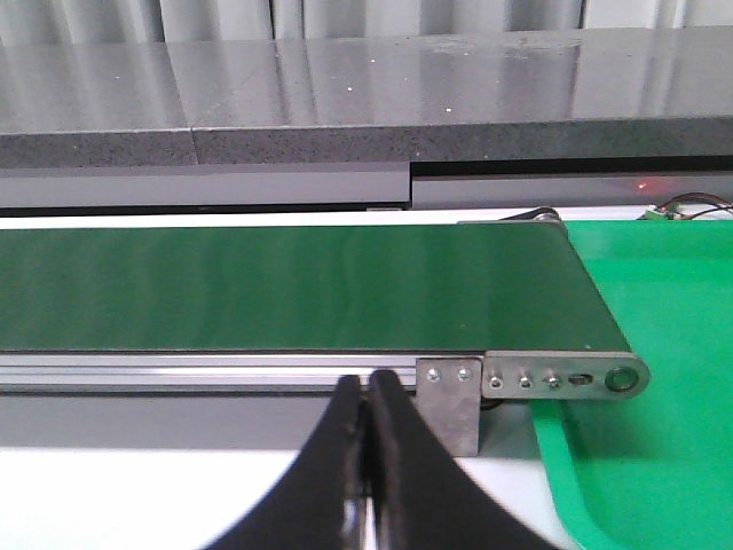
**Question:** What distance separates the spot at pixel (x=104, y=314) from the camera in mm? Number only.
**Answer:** 333

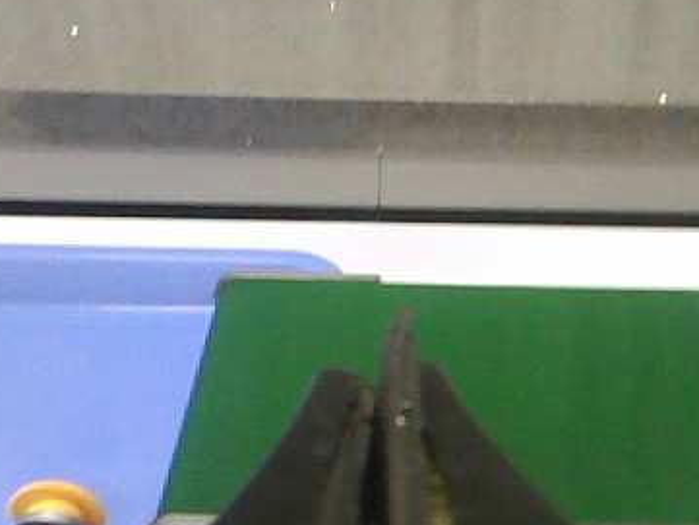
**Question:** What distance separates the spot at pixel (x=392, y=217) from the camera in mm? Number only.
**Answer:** 646

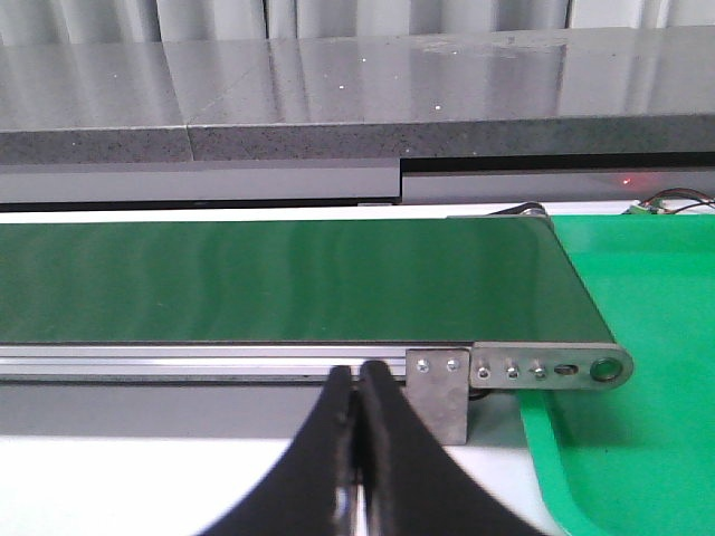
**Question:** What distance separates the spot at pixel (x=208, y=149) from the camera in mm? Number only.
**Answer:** 579

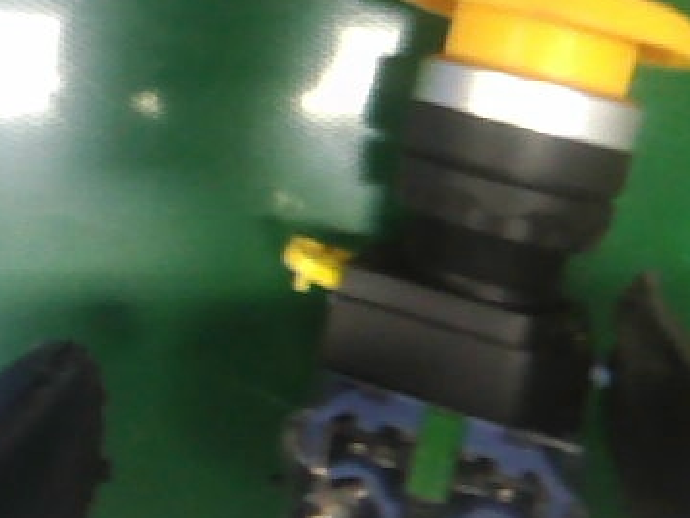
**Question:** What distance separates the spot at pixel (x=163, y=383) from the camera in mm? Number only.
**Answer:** 145

